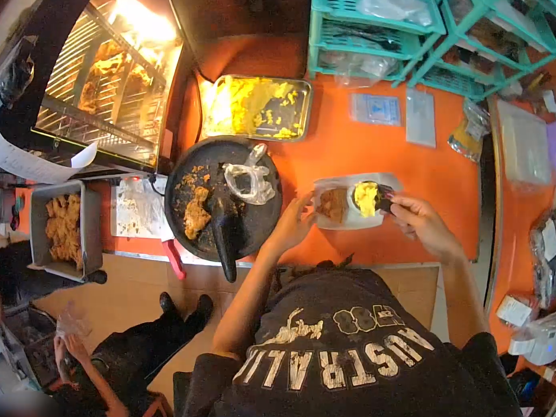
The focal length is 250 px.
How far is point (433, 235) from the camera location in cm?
34.3

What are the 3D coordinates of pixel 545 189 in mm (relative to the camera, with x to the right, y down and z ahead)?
(1005, -94, 512)

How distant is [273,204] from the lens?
66.4 cm

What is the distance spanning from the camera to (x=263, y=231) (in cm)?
66.5

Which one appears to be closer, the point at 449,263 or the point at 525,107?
the point at 449,263

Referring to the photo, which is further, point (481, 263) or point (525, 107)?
point (481, 263)

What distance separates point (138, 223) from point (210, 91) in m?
0.487

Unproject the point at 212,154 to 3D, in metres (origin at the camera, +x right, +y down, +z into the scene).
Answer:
(-0.197, -0.158, 0.706)

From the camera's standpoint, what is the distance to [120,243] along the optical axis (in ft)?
2.482

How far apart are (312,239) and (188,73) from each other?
0.674 m

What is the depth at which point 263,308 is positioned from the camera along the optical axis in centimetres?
45.0

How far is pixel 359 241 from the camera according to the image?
692 mm

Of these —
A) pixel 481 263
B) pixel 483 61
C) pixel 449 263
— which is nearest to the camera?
pixel 449 263

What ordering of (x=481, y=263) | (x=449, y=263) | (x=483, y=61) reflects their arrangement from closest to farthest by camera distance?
(x=449, y=263)
(x=483, y=61)
(x=481, y=263)

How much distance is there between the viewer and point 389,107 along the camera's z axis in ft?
2.209

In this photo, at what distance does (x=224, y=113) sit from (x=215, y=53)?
9.79 inches

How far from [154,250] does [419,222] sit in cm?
75.7

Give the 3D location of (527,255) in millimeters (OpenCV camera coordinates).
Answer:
(895, 164, 534)

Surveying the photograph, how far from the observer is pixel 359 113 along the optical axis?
0.684 metres

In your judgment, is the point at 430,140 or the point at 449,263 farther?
the point at 430,140

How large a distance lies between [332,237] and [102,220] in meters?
0.827

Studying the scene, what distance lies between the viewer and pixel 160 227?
2.385ft

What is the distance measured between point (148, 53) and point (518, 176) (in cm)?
120.9
